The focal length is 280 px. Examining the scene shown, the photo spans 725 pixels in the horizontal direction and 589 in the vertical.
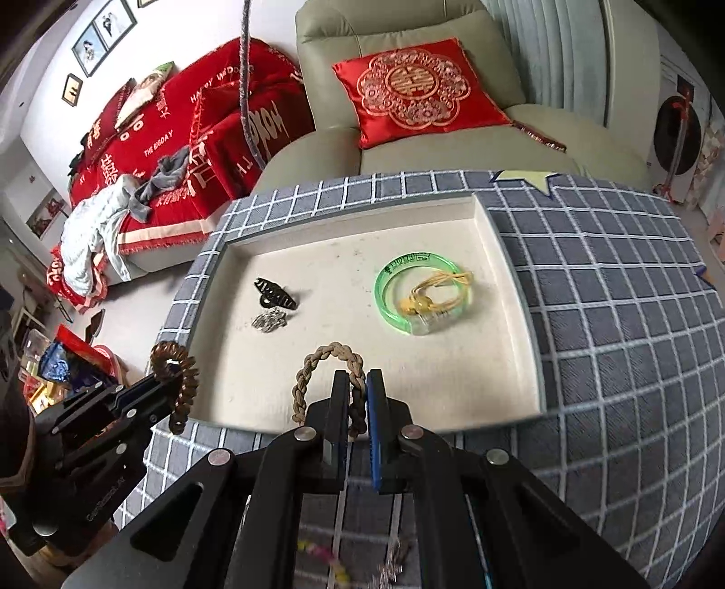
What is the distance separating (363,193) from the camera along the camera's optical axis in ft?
1.116

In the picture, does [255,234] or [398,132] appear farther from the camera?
[398,132]

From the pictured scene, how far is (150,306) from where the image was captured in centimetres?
132.2

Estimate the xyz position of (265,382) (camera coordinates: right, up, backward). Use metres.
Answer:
(-0.077, -0.063, -0.226)

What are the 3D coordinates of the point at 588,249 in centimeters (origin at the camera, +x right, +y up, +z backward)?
(23.9, 6.1, -20.6)

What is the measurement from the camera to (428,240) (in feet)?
0.855

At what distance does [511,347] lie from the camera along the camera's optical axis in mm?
185

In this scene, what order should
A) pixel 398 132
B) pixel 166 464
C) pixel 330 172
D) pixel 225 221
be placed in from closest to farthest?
pixel 166 464
pixel 225 221
pixel 330 172
pixel 398 132

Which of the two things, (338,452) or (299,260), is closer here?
(338,452)

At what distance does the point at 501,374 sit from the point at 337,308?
14.7 centimetres

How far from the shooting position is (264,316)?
0.841 ft

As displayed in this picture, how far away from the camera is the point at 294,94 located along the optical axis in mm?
949

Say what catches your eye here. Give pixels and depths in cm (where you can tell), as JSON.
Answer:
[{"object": "red embroidered cushion", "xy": [417, 91], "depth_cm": 55.1}, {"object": "braided rope bracelet", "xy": [316, 376]}, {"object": "yellow cord charm", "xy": [426, 298]}, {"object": "green armchair", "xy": [408, 27]}, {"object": "silver heart pendant", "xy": [269, 321], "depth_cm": 25.3}, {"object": "green bangle", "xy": [389, 290]}]

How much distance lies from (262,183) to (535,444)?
0.642 m

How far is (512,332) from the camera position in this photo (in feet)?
0.615

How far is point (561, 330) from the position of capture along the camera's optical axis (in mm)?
179

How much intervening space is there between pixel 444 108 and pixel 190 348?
2.445ft

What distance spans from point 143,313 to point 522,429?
1.802 m
